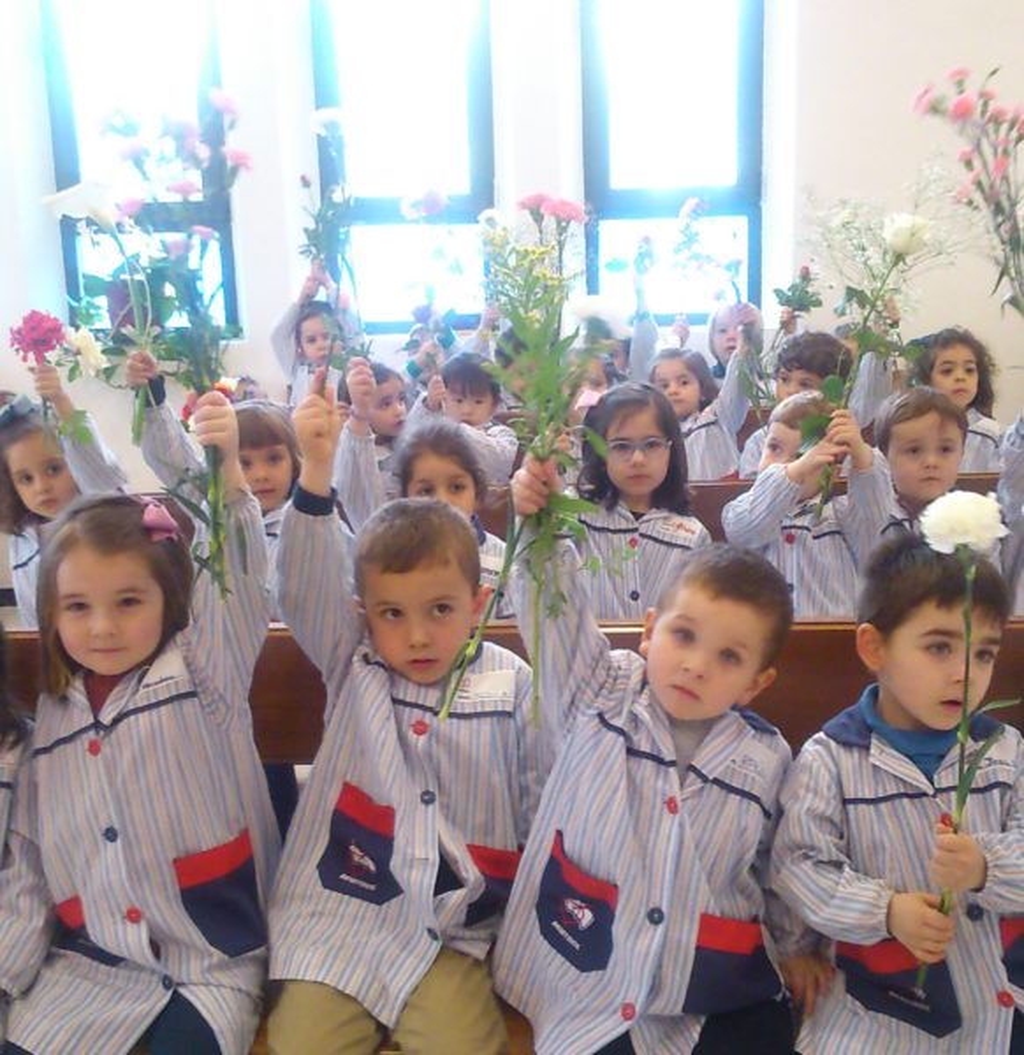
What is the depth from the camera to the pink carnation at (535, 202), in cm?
304.5
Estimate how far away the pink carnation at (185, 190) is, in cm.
152.5
